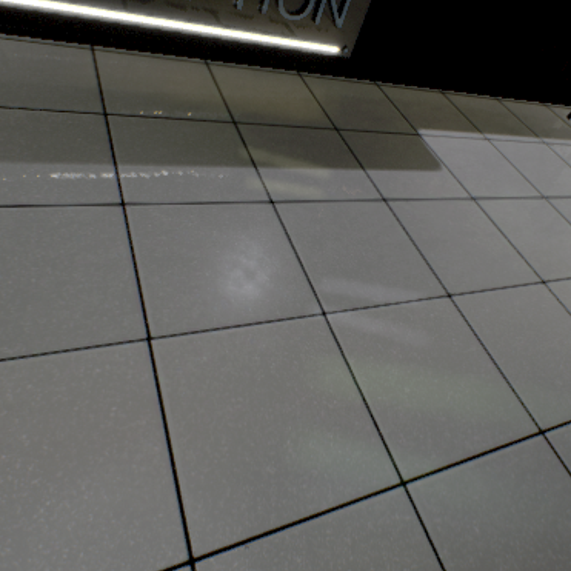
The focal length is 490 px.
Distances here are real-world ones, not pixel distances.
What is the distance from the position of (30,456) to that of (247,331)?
550 mm

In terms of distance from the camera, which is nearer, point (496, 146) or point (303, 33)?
point (303, 33)

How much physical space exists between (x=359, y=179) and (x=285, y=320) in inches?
33.8

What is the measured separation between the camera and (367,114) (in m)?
2.43

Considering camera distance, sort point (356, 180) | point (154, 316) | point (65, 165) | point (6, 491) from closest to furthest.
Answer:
point (6, 491), point (154, 316), point (65, 165), point (356, 180)

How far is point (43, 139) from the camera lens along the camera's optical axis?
5.40 ft

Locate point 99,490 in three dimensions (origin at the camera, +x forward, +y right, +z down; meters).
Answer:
(1.04, -0.36, 0.39)

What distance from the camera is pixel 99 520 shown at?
1.01 metres

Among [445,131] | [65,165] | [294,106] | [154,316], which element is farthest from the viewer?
[445,131]

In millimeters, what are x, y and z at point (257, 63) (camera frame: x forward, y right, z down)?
(2389, -135, -1124)

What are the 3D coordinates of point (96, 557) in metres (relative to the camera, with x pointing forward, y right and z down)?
(0.97, -0.33, 0.48)

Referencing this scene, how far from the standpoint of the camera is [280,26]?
7.51 ft

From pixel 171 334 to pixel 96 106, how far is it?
105cm

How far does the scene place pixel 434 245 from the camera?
6.09ft

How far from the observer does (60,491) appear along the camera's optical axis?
1.02 meters

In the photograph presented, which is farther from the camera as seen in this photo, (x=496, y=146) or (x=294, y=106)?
(x=496, y=146)

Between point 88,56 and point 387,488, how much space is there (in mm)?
1994

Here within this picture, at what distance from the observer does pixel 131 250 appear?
1444 millimetres

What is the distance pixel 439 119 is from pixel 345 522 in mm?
2232

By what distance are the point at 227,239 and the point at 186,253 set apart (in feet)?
0.47

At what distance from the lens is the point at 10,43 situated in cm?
196

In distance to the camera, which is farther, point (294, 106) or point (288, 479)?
point (294, 106)

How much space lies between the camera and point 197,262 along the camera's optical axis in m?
1.48
